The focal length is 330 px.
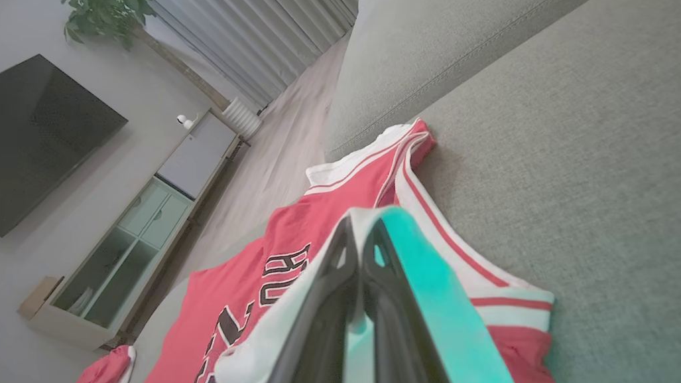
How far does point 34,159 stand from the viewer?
79.37 inches

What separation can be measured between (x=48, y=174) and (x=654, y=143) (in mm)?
2699

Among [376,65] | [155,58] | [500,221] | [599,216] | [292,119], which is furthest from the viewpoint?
[155,58]

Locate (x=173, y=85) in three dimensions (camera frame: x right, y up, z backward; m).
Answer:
(-1.600, 1.017, -3.227)

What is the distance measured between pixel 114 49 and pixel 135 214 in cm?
176.2

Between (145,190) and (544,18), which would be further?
(145,190)

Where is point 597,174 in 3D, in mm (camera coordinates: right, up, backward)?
(122, 8, -148)

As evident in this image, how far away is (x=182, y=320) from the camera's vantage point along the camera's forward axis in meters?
0.40

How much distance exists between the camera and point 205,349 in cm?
31.1

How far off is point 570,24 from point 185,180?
100.87 inches

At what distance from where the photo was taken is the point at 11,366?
1.60 meters

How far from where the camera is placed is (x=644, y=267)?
11.3 centimetres

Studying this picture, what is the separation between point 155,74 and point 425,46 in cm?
334.1

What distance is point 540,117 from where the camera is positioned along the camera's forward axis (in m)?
0.20

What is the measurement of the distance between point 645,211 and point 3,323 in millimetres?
2475

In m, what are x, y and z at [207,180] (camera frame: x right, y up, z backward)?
(-1.033, 0.086, -2.600)

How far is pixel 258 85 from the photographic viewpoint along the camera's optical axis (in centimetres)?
395.0

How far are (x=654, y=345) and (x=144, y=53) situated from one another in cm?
385.8

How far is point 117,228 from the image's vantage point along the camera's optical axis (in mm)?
1996

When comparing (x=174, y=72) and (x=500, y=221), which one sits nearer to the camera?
(x=500, y=221)

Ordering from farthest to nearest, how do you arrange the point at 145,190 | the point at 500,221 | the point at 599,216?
the point at 145,190
the point at 500,221
the point at 599,216

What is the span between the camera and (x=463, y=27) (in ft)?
1.48

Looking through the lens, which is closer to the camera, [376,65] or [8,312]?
[376,65]
